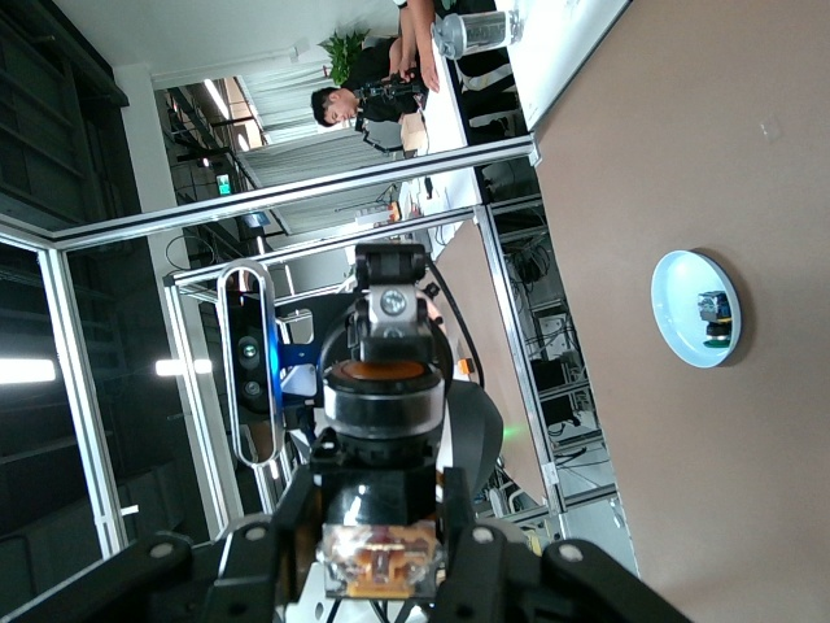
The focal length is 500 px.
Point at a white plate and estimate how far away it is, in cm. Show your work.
Pixel: (684, 273)
Endpoints: (695, 253), (695, 365)
Apparent size = 365 - 253 = 112 px
Real size ≈ 17.8 cm
Distance from the camera = focal length × real size / apparent size = 500 × 17.8 / 112 = 79.5 cm
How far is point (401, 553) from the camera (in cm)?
14.2
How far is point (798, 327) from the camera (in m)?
0.61
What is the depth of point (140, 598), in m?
0.10
